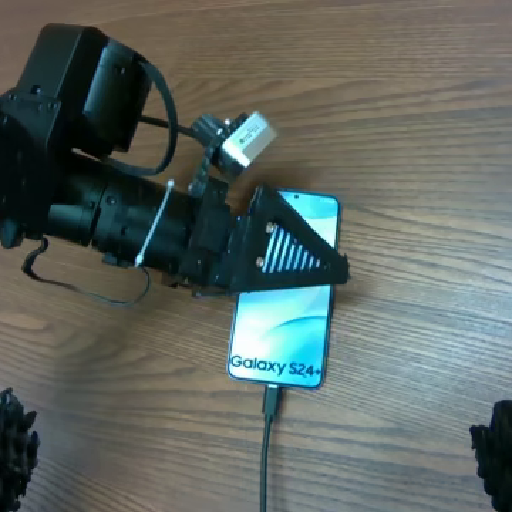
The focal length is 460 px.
Prompt: Does reaching the phone located at (280, 319) mean moving the hand left or right?
Response: Confirmed: right.

Prompt: In this picture, how far from the camera is the phone located at (280, 319)?
Response: Looks like 0.369 m.

